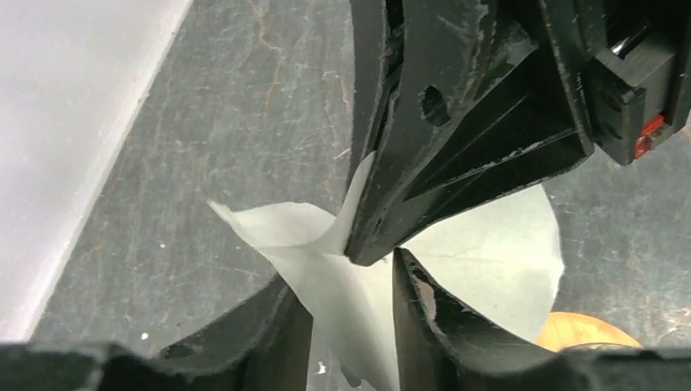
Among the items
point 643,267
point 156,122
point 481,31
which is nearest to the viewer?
point 481,31

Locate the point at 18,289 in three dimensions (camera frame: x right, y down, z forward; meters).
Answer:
(-0.380, 0.110, 0.544)

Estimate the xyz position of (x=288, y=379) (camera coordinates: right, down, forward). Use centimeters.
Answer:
(-1.3, 4.1, 10.2)

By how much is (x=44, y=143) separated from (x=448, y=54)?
0.585 metres

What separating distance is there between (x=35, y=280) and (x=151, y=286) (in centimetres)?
16.1

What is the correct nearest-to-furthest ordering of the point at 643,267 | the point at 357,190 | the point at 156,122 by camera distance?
the point at 357,190, the point at 643,267, the point at 156,122

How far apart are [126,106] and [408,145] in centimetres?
59.5

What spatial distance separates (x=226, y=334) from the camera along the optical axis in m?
0.082

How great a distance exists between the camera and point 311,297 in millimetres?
135

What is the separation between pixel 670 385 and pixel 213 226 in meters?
0.508

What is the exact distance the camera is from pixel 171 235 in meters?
0.523

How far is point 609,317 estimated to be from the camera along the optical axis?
0.364 m

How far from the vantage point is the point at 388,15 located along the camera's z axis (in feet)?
0.301

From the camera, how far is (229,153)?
53.7 centimetres

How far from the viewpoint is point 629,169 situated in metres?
0.397

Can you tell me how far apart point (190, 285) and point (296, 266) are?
40.4cm

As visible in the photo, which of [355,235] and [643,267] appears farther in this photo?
[643,267]

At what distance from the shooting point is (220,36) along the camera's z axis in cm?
60.7

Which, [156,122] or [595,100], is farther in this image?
[156,122]

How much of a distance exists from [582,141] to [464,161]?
0.031 metres

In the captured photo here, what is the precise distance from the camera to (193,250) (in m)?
0.508

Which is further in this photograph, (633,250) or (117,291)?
(117,291)

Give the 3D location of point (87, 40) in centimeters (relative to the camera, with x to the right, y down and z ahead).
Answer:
(-30.5, -18.3, 55.4)
